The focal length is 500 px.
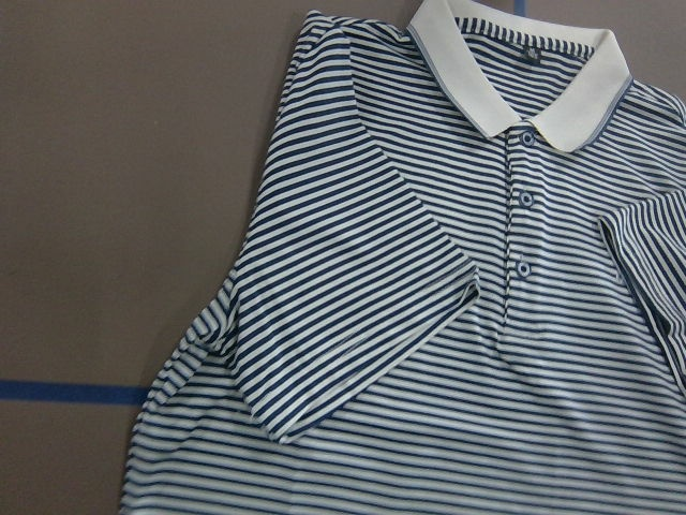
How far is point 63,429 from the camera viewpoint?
0.254m

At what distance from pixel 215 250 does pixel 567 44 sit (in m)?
0.320

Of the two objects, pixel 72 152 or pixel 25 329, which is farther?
pixel 72 152

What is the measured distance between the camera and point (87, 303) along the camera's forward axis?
271 mm

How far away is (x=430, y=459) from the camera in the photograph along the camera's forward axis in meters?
0.290

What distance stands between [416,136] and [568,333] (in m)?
0.167

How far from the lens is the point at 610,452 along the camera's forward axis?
0.317 metres

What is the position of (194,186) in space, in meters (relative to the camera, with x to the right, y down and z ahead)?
(-0.090, -0.045, 0.301)

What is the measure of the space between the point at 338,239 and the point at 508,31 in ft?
0.726

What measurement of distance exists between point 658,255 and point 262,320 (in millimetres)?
290

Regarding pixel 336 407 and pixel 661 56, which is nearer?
pixel 336 407

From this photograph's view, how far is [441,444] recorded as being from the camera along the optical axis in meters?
0.294

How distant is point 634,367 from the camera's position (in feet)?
1.102

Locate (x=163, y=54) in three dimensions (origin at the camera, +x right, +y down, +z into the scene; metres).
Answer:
(-0.114, -0.131, 0.316)

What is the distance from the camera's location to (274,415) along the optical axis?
0.896ft

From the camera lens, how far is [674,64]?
427 millimetres

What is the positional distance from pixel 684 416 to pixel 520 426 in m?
0.122

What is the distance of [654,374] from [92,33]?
0.428 m

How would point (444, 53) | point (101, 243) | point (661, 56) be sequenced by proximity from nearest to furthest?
point (101, 243) → point (444, 53) → point (661, 56)

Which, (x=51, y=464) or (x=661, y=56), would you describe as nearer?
(x=51, y=464)

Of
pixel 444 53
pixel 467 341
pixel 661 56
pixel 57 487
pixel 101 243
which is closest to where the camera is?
pixel 57 487

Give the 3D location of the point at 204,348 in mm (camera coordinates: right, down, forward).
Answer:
(-77, 48, 275)

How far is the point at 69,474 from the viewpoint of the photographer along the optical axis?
0.250 metres
